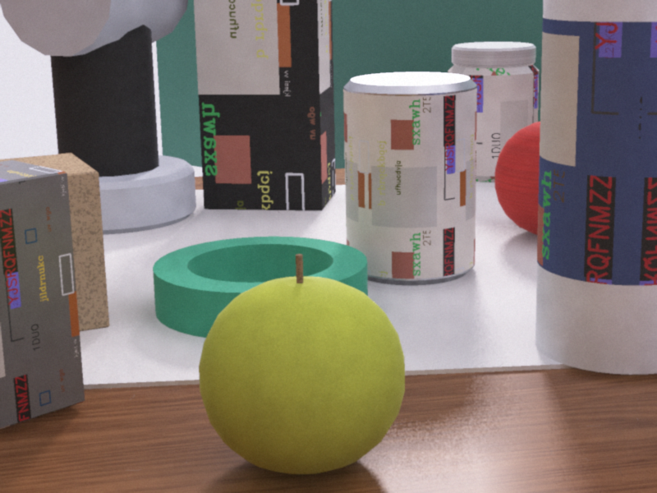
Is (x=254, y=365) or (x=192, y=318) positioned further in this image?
(x=192, y=318)

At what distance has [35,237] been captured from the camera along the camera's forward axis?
45.6 cm

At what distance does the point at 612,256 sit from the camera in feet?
1.616

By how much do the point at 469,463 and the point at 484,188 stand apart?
1.603 feet

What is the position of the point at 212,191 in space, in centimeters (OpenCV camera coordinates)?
(-8.4, -3.9, 83.8)

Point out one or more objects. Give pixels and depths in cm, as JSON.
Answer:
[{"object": "can", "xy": [411, 175], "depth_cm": 62.3}]

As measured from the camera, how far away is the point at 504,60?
88.9cm

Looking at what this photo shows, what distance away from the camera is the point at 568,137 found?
493 mm

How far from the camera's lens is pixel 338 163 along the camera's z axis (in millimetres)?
5494

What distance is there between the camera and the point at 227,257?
0.638 m

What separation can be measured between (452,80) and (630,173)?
17.1 centimetres

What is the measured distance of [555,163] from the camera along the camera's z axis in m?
0.502

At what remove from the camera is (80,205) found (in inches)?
22.13

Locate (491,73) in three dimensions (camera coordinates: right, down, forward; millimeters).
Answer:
(125, -132, 890)

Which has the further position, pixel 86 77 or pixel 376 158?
pixel 86 77

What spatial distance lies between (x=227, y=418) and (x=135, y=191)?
394 millimetres

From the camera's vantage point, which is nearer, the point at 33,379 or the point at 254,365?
the point at 254,365

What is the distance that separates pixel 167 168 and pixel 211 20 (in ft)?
0.351
